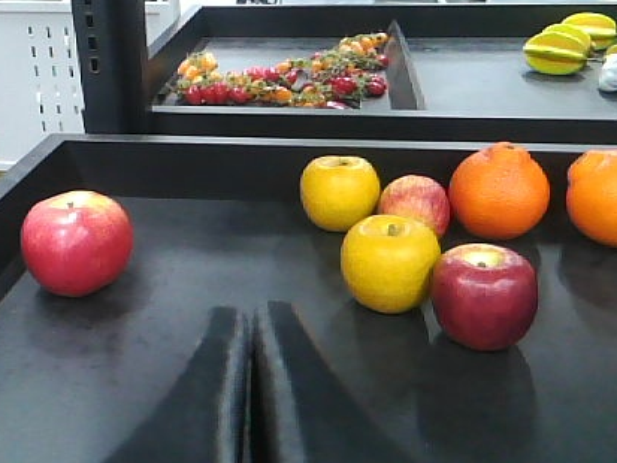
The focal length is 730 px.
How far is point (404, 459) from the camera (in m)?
0.073
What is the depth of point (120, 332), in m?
0.612
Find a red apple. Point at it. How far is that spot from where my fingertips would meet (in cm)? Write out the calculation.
Where the fingertips would meet: at (248, 362), depth ≈ 12.0 cm
Red apple: at (76, 232), depth ≈ 62.1 cm
Ahead = object depth − fingertip depth = 62.1 − 12.0 = 50.1 cm
Right of the fingertips ≈ -14.4 cm
Down from the fingertips ≈ 1.4 cm
Straight-line distance = √(ahead² + right² + down²) = √(50.1² + (-14.4)² + 1.4²) = 52.1 cm
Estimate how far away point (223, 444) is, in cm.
7.6
